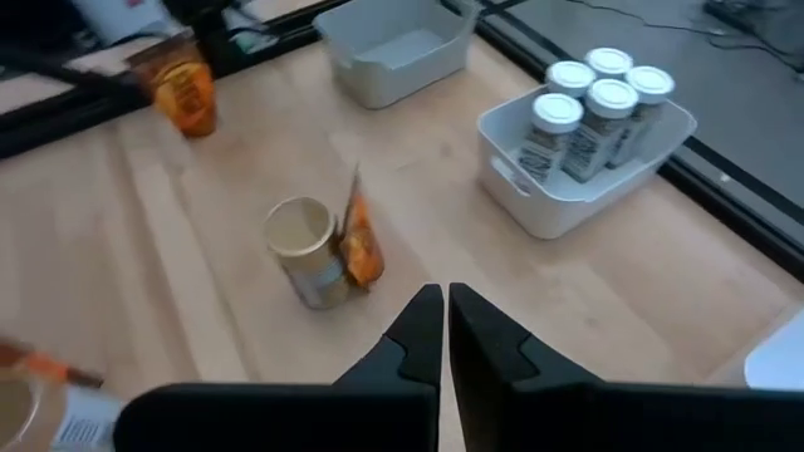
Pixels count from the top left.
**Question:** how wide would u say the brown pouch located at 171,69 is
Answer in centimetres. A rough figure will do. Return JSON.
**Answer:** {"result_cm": 8}

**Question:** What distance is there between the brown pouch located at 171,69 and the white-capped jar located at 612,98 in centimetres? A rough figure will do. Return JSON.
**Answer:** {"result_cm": 48}

